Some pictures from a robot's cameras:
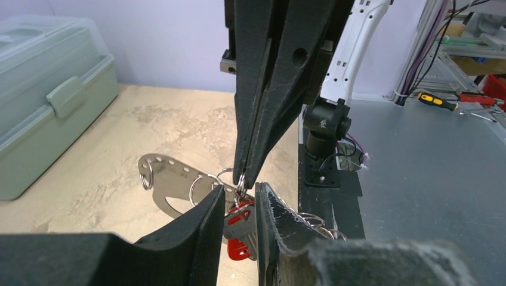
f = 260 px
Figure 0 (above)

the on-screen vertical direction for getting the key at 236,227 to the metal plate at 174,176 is up
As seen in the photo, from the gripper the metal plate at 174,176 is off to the left.
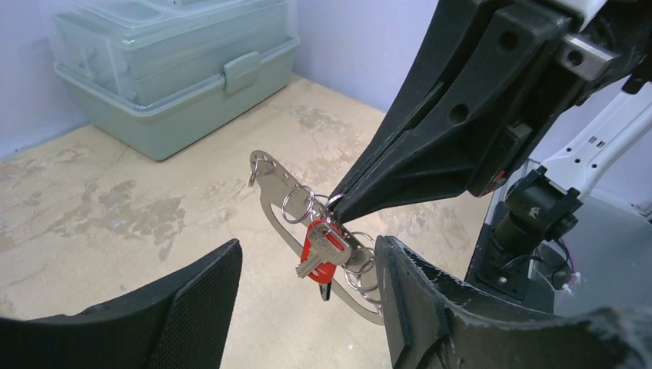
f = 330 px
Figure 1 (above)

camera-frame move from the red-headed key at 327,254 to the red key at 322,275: 0.3 cm to the left, 1.3 cm down and 0.9 cm forward
